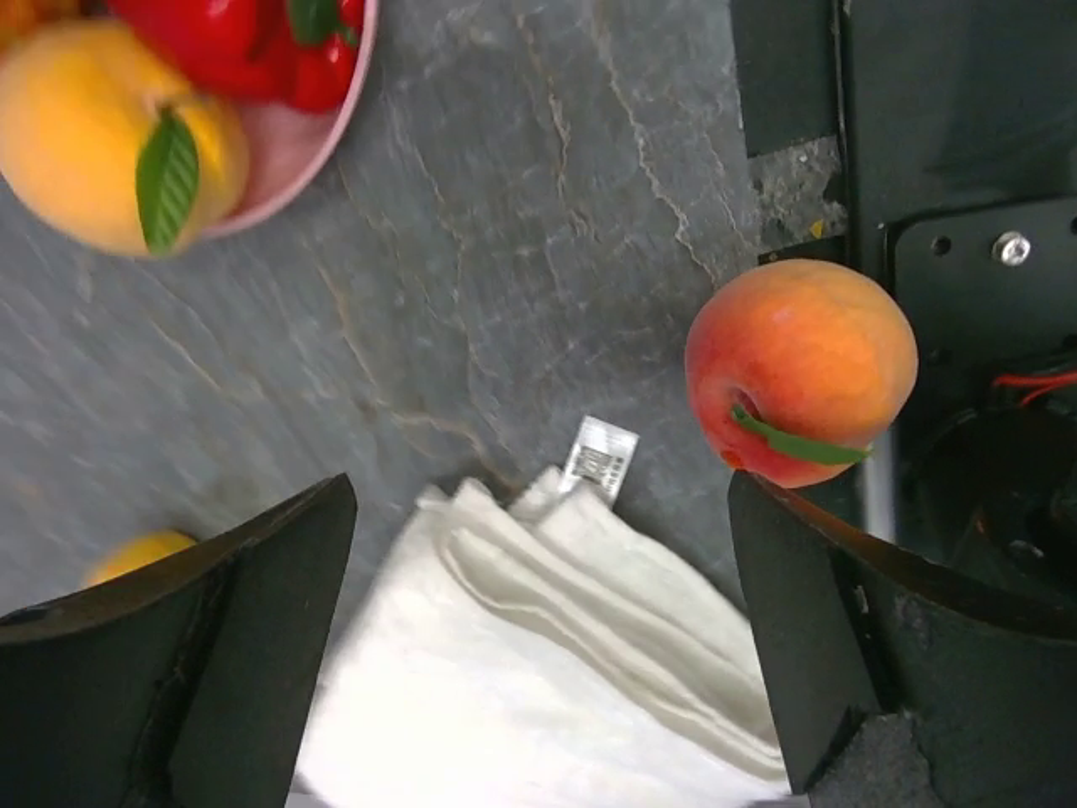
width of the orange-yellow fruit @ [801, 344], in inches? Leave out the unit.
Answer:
2.8
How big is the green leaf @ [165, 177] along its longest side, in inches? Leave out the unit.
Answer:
1.8
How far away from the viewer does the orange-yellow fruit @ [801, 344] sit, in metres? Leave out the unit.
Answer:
0.190
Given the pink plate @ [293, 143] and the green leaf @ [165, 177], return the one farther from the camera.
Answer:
pink plate
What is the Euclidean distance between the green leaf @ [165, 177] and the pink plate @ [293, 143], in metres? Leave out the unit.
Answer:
0.057
